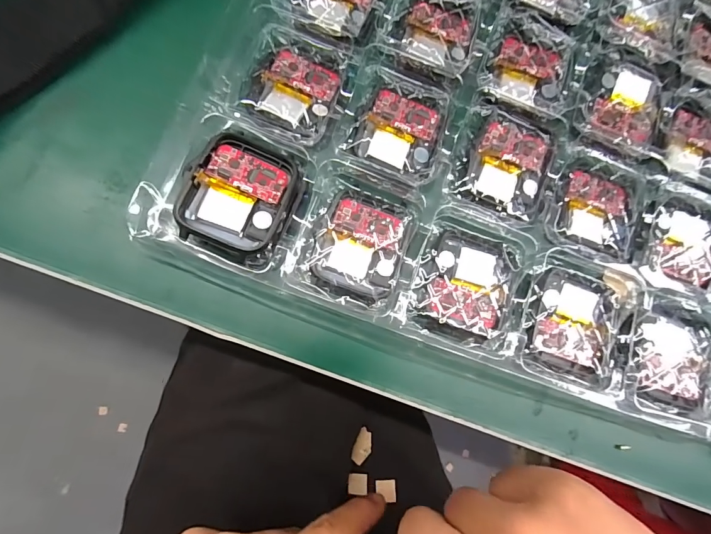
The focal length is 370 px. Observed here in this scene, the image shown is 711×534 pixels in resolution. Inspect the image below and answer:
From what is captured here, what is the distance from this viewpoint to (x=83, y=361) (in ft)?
2.584

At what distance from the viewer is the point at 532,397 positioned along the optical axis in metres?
0.167

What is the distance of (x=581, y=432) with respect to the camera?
6.53 inches

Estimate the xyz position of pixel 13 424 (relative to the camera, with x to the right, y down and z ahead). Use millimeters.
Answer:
(-665, 306, 727)

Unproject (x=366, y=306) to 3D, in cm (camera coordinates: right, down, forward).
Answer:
(0.4, 1.6, 15.0)

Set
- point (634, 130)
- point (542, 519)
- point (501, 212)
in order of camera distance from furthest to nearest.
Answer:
1. point (634, 130)
2. point (501, 212)
3. point (542, 519)

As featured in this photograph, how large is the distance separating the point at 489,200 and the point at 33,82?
0.201 metres

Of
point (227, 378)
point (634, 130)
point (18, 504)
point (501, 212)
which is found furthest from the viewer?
point (18, 504)

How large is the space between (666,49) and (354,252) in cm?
18.8

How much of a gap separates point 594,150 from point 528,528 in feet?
0.531

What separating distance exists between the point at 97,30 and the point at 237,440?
21.8 cm

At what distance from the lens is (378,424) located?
0.303 metres

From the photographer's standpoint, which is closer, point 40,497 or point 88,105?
point 88,105

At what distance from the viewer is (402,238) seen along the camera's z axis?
159mm

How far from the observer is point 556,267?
0.538 feet

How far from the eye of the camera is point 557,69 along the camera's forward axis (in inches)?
7.30

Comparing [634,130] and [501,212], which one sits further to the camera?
[634,130]

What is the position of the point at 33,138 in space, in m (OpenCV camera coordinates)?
(-0.134, -0.053, 0.156)

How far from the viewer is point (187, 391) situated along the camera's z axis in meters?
0.246

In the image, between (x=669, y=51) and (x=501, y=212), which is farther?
(x=669, y=51)

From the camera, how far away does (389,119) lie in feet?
0.561

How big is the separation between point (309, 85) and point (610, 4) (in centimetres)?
15.8

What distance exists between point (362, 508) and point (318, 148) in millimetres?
173
